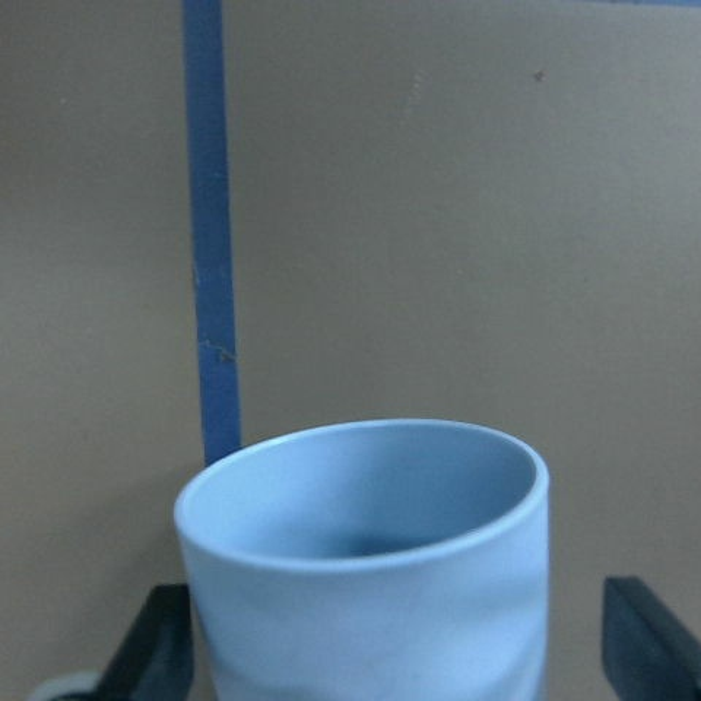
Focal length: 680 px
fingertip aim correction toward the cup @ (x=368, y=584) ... Left: 0.7 centimetres / up: 2.2 centimetres.
